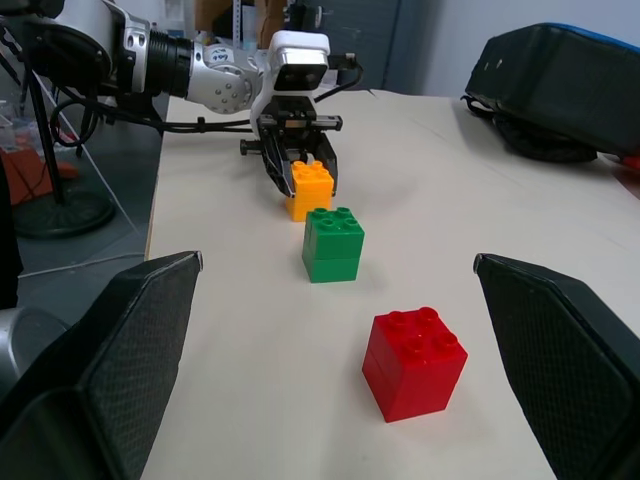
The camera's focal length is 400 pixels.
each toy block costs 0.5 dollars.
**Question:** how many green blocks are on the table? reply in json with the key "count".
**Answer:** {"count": 1}

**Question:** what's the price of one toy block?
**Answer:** 0.5 dollars

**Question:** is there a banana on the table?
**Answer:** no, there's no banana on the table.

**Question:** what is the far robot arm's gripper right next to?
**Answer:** it's right next to the orange block.

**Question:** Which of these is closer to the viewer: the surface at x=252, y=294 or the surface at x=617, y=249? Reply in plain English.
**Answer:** In the depth comparison of the surface at x=252, y=294 and the surface at x=617, y=249, the closer one is the surface at x=252, y=294.

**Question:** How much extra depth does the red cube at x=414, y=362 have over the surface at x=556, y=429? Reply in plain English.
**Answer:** The depth of the red cube at x=414, y=362 minus the depth of the surface at x=556, y=429 comes out to 9.1 cm.

